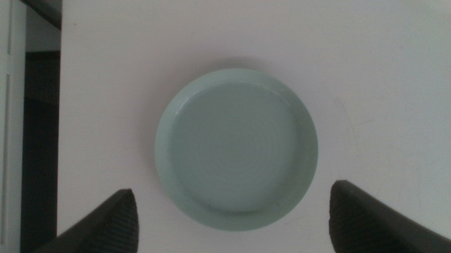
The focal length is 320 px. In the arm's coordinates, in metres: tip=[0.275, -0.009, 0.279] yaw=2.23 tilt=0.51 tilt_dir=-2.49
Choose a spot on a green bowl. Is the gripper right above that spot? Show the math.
Green bowl: at (236, 148)
Going straight down, the gripper lands at: (230, 184)
Error right in the image ~ 0.008 m
Error up in the image ~ 0.042 m
Image right, in the arm's axes = (cos(yaw), sin(yaw)) = (cos(2.23), sin(2.23)) = (-0.612, 0.790)
Image up, in the arm's axes = (-sin(yaw), cos(yaw)) = (-0.790, -0.612)
Move = error right * image right + error up * image up = 0.008 * (-0.612, 0.790) + 0.042 * (-0.790, -0.612) = (-0.038, -0.019) m
Target = tip + move = (0.275, -0.009) + (-0.038, -0.019) = (0.237, -0.028) m
Length of the move = sqrt((-0.038)**2 + (-0.019)**2) = 0.042 m
Lined up (within 0.02 m)? 0.042 >= 0.02, so no
